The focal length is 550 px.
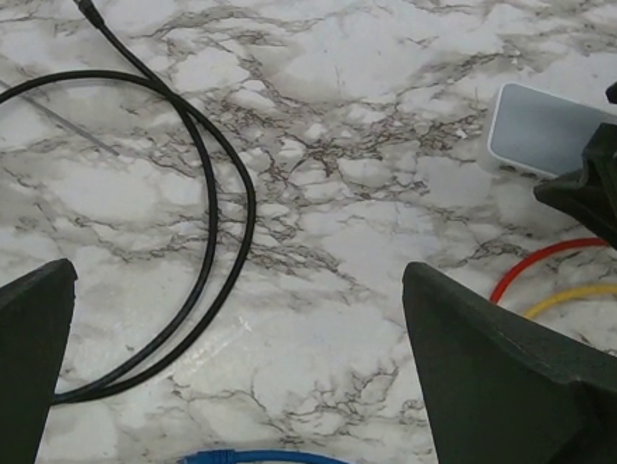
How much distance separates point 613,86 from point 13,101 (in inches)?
17.35

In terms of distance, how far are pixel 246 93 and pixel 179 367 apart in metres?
0.210

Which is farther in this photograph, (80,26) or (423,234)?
(80,26)

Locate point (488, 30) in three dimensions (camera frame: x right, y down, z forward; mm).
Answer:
(150, -169, 466)

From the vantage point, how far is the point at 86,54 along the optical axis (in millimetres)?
421

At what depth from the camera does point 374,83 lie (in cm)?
43.8

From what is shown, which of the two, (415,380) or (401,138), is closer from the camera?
(415,380)

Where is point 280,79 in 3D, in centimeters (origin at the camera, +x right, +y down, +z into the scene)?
(-2.2, -12.1, 43.1)

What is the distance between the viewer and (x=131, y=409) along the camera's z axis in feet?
1.130

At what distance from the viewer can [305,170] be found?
0.408 metres

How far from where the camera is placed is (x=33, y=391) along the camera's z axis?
4.65 inches

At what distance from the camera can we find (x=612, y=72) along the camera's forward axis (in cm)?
46.3

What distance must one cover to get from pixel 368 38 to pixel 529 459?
1.359ft

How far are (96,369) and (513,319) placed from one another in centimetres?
30.9

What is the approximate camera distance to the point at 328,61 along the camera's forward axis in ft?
1.445

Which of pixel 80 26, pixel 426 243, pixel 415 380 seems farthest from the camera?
pixel 80 26

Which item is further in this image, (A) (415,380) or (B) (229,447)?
(A) (415,380)

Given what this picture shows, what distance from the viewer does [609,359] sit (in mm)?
89

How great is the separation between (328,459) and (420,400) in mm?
72

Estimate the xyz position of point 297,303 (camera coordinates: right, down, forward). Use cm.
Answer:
(-0.8, 4.8, 37.7)

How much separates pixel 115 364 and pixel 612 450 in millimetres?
333

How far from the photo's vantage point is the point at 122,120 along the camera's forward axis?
1.331 feet

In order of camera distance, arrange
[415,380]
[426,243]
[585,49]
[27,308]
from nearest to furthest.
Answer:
[27,308]
[415,380]
[426,243]
[585,49]
